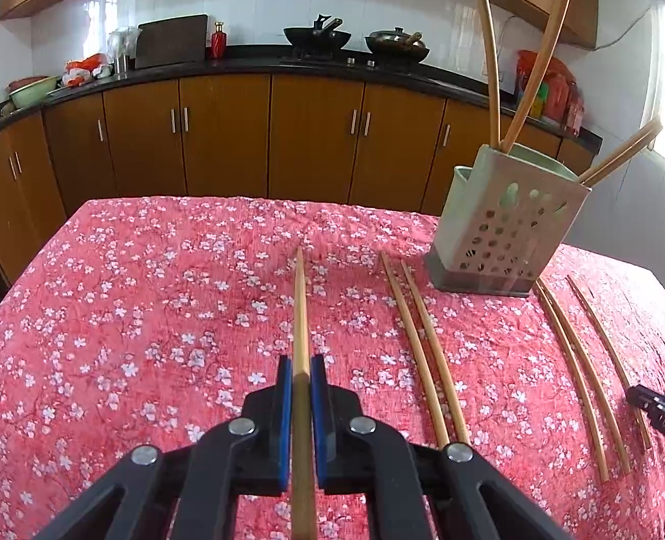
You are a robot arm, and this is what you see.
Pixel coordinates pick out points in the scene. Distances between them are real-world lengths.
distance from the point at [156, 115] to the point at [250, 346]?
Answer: 1291 mm
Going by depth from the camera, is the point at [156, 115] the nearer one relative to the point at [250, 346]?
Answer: No
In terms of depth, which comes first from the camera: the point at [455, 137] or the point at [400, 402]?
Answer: The point at [400, 402]
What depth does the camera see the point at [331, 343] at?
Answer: 223 mm
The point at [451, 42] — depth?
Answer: 1440 mm
